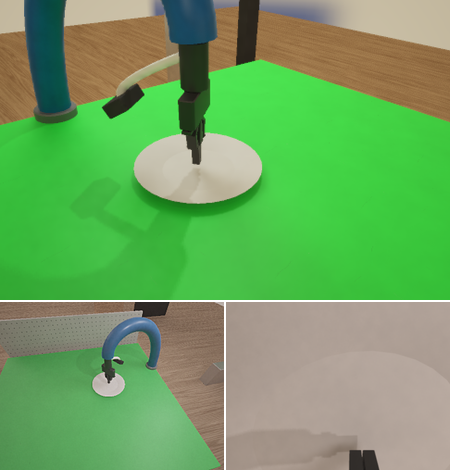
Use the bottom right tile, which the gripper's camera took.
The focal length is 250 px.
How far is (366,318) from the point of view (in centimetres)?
10.6

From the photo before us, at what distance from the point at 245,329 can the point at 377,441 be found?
9.9 centimetres

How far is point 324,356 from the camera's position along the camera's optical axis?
120mm

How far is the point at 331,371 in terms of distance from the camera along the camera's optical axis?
0.409 feet

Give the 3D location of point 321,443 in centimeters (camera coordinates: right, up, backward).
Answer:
(-1.0, -3.5, -15.0)

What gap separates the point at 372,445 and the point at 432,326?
7.9 cm

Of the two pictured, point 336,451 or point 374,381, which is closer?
point 374,381

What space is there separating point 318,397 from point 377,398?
0.032m

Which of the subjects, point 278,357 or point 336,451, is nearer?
point 278,357

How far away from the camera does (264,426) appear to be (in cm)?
14.1

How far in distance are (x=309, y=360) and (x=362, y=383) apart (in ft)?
0.098

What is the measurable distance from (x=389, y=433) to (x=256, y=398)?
3.11 inches

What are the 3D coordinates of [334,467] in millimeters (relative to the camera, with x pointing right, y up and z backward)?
(-2, -54, -162)

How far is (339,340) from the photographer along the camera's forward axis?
0.113 metres

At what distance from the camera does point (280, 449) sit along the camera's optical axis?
0.151 metres

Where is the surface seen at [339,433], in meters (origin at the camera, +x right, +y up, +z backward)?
(0.001, -0.028, -0.147)

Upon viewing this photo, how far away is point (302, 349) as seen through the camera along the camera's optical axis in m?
0.114

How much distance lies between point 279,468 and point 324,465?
29 millimetres

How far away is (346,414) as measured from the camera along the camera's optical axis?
139 millimetres

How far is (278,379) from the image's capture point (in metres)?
0.124
